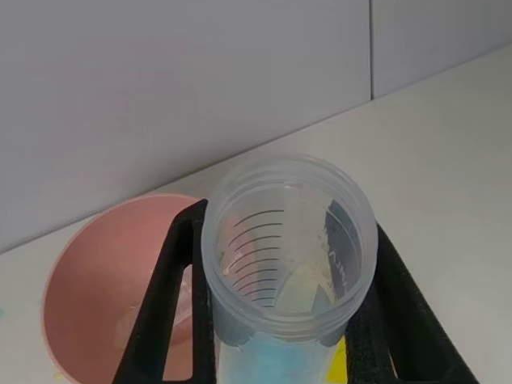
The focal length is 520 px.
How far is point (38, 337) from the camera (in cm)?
43.7
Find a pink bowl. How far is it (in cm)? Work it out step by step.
Pixel: (107, 259)
Edge pixels: (60, 371), (143, 196)
Apparent size = √((143 - 60)² + (371 - 196)²) = 194 px
Actual size ≈ 13.6 cm
Distance from the camera = focal length × actual size / apparent size = 520 × 13.6 / 194 = 36.5 cm
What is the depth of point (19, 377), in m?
0.424
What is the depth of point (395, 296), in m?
0.095
